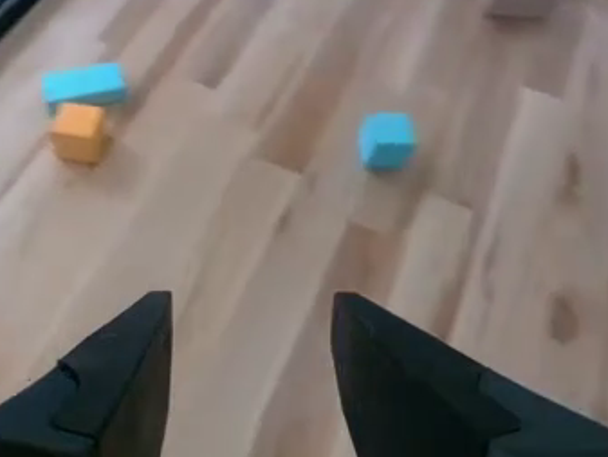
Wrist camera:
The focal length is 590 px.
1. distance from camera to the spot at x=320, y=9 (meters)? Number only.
0.533
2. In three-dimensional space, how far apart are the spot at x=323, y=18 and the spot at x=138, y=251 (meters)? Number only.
0.281
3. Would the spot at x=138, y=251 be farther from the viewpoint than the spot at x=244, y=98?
No
